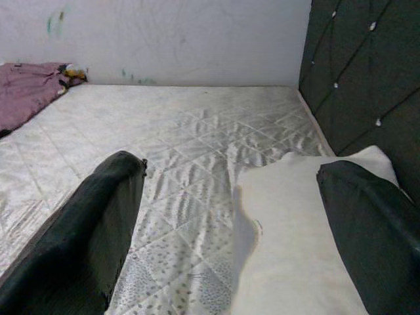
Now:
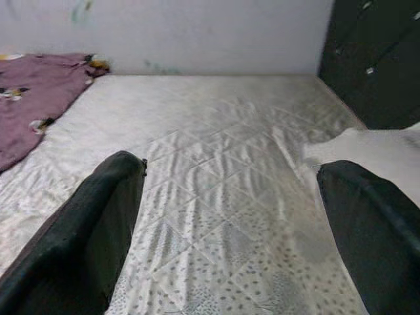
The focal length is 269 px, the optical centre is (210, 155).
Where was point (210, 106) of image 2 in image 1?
[172, 120]
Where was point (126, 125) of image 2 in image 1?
[79, 138]
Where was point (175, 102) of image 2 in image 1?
[138, 114]
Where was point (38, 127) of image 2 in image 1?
out of view
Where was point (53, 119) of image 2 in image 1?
[9, 131]
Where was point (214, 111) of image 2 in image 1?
[173, 125]
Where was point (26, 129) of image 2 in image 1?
out of view
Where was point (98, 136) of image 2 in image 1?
[46, 149]
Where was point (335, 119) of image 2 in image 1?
[300, 136]
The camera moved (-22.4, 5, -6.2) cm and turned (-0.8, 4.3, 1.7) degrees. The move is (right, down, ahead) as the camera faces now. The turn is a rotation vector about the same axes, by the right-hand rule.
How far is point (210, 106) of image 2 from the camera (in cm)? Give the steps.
In image 1: (172, 120)
Lens distortion: small
Corrected for the turn = (172, 120) rotated by (0.8, -4.3, -1.7) degrees = (150, 117)
Parallax in x = 150 − 210 = -60 px
Pixels from centre = 150 − 210 = -60 px
Depth = (focal length × move right − pixels from centre × move ahead) ÷ parallax = (269 × (-22.4) − (-60) × (-6.2)) ÷ (-60) = (-6025.6 − 372) ÷ (-60) = -6397.6 ÷ (-60) = 106.6 cm
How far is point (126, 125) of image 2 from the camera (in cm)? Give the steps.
In image 1: (79, 138)
Lens distortion: small
Corrected for the turn = (79, 138) rotated by (0.8, -4.3, -1.7) degrees = (52, 138)
Parallax in x = 52 − 126 = -74 px
Pixels from centre = 52 − 210 = -158 px
Depth = (focal length × move right − pixels from centre × move ahead) ÷ parallax = (269 × (-22.4) − (-158) × (-6.2)) ÷ (-74) = (-6025.6 − 979.6) ÷ (-74) = -7005.2 ÷ (-74) = 94.7 cm
